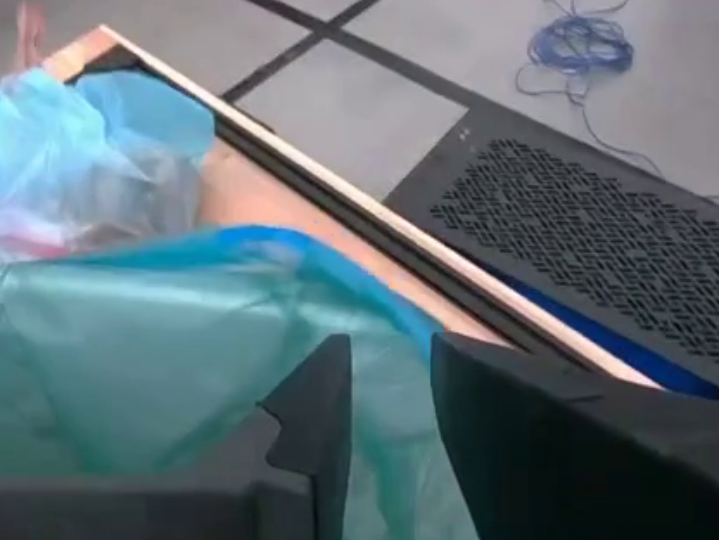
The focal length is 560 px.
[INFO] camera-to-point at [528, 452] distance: 66 mm.
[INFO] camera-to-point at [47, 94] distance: 568 mm.
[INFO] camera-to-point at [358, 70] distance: 1909 mm.
